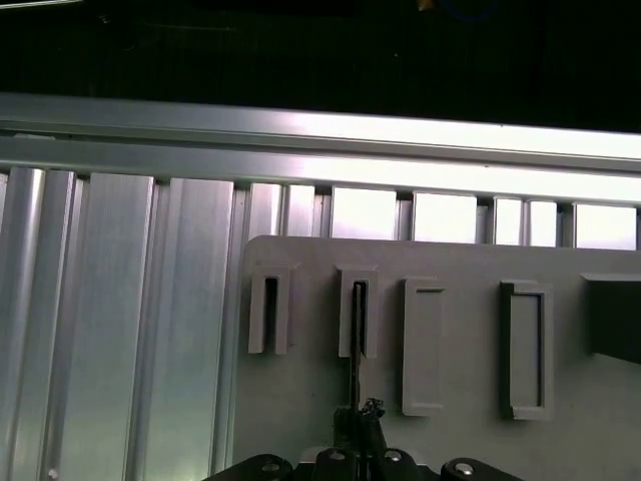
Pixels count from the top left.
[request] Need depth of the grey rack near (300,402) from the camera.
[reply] 18.0cm
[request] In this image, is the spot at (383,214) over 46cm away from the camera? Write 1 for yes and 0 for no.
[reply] 0
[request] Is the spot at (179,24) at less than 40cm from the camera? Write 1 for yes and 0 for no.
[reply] 0
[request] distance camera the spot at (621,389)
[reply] 18.3cm
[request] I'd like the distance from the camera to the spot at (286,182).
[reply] 19.1cm
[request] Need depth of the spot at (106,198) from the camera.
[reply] 18.8cm
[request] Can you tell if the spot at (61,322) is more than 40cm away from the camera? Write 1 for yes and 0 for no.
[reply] 0
